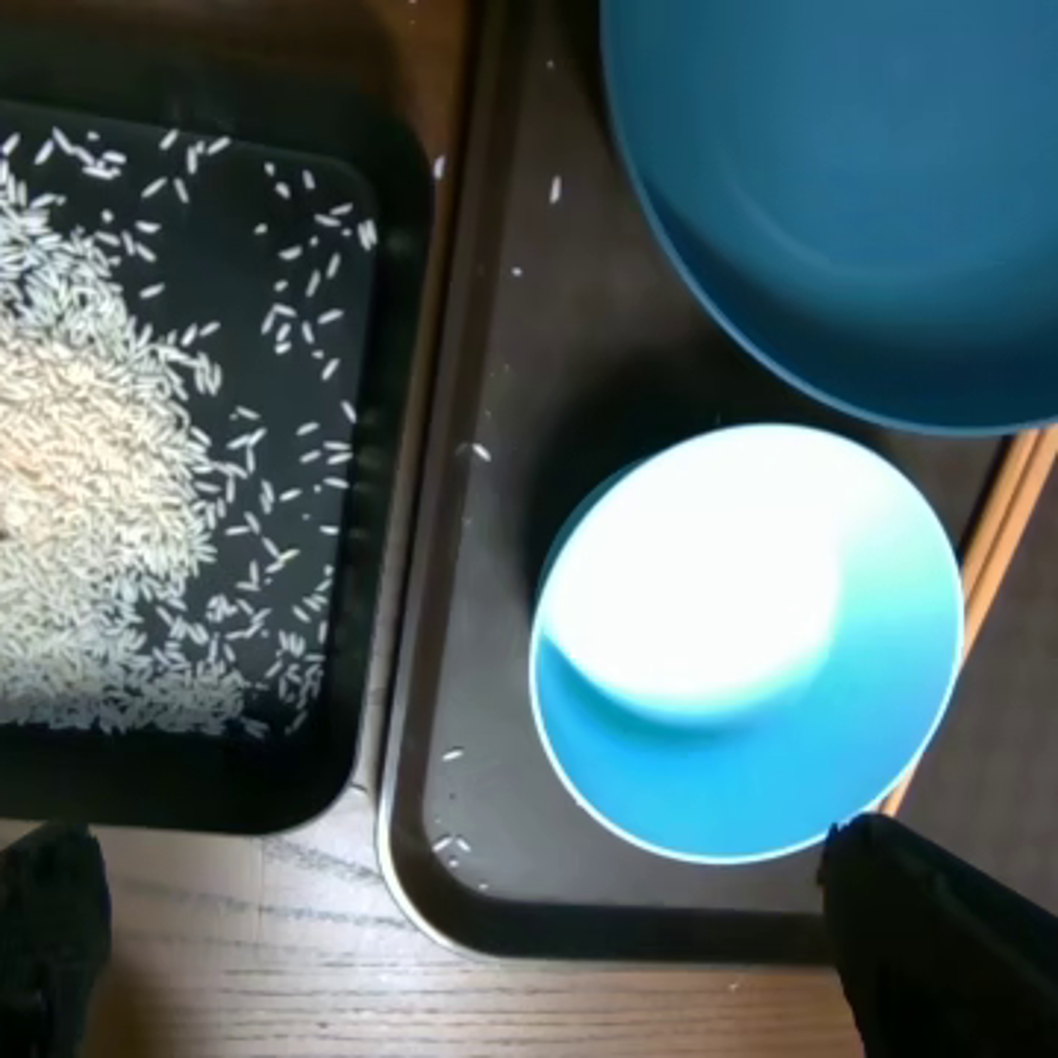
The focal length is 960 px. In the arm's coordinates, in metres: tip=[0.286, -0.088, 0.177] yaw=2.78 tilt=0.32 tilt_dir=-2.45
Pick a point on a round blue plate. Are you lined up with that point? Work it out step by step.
Round blue plate: at (977, 192)
Spot straight below the gripper: (350, 534)
Error right in the picture ≈ 0.183 m
Error up in the picture ≈ 0.101 m
Picture right, in the arm's axes = (cos(yaw), sin(yaw)) = (cos(2.78), sin(2.78)) = (-0.935, 0.354)
Picture up, in the arm's axes = (-sin(yaw), cos(yaw)) = (-0.354, -0.935)
Move = error right × picture right + error up × picture up = 0.183 × (-0.935, 0.354) + 0.101 × (-0.354, -0.935) = (-0.207, -0.030) m
Target = tip + move = (0.286, -0.088) + (-0.207, -0.030) = (0.079, -0.118) m
Distance to move = √((-0.207)² + (-0.030)²) = 0.209 m
Lined up (within 0.02 m)? 0.209 ≥ 0.02, so no
